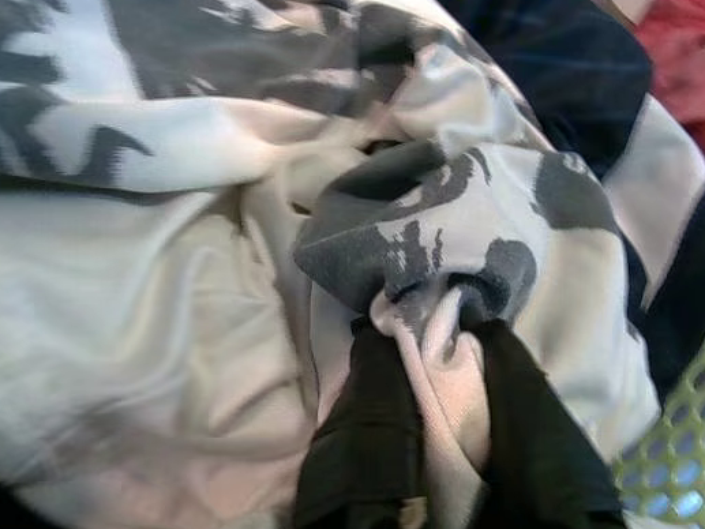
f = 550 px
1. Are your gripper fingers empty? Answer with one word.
No
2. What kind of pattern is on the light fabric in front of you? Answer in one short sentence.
It has irregular dark grey patches on a white background.
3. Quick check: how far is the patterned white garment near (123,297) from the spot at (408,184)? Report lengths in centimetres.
Approx. 6.4 cm.
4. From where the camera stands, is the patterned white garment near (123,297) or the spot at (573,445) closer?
The spot at (573,445).
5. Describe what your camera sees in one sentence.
Two black gripper fingers are pinching a fold of white and grey patterned fabric, with dark navy and red fabric behind it and a green perforated surface at the lower right.
